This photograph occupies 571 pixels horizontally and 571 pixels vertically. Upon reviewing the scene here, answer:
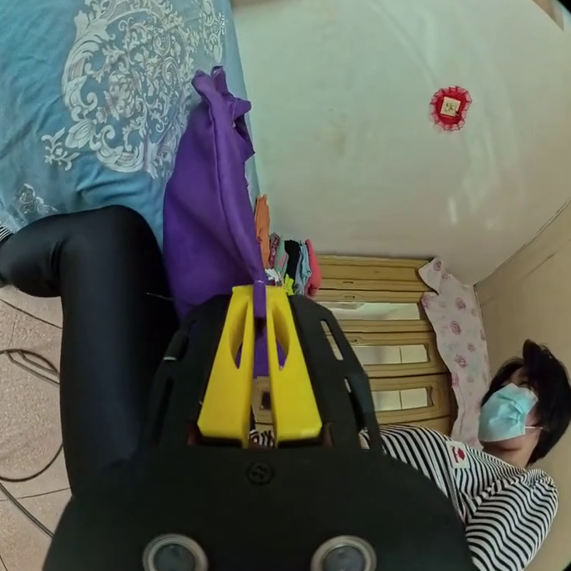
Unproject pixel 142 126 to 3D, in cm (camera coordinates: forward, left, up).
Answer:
(34.9, 27.5, 32.5)

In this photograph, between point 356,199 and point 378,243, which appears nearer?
point 356,199

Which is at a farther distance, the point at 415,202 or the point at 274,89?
the point at 415,202

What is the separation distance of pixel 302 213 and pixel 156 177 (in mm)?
2016

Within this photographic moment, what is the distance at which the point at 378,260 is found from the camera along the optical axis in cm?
287.0

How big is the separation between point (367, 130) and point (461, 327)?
95.24 inches

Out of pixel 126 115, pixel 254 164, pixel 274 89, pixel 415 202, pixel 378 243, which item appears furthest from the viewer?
pixel 378 243

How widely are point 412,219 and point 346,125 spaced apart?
1.334m

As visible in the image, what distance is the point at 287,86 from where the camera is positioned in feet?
3.915

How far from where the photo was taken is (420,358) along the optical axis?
2368 mm

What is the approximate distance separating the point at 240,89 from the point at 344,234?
1868 mm

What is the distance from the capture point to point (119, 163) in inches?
11.99

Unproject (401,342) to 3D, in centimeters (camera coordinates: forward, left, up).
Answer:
(244.1, -132.1, -62.9)

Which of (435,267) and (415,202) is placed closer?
(415,202)

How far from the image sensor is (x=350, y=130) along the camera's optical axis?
1.479 m

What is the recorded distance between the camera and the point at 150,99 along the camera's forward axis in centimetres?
35.7

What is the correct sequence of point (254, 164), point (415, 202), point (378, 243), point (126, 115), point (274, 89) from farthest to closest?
point (378, 243), point (415, 202), point (254, 164), point (274, 89), point (126, 115)

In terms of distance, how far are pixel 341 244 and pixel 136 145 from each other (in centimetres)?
262.3

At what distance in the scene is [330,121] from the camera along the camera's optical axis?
1424mm

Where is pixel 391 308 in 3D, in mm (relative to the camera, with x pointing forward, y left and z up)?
(2644, -1275, -264)

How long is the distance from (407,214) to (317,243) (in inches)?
42.59

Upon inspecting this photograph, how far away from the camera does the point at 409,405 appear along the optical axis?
2.144 meters

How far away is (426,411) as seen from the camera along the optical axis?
208.2cm
